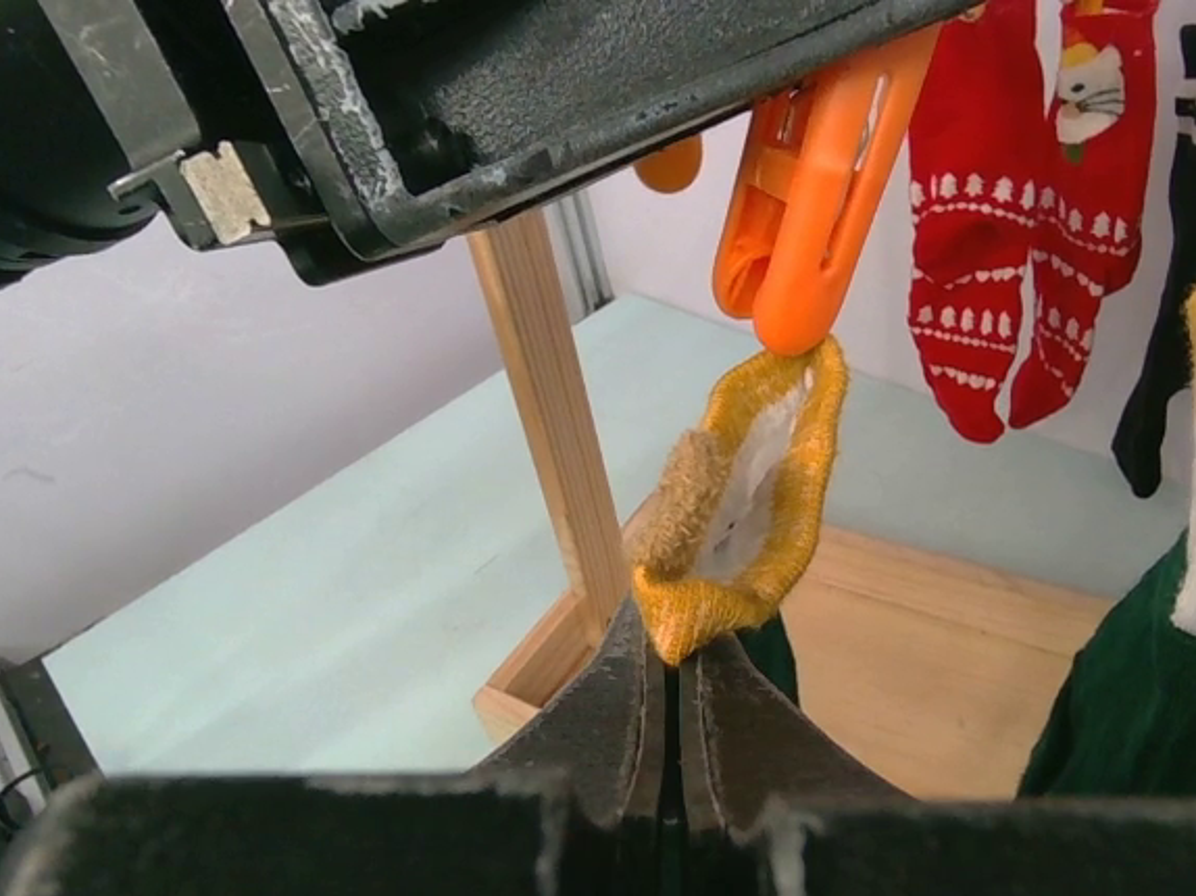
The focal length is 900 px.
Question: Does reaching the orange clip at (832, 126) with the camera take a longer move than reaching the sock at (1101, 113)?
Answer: no

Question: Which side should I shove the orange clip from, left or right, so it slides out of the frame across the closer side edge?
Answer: left

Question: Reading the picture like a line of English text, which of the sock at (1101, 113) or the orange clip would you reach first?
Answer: the orange clip

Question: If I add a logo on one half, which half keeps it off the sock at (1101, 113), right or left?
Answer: left

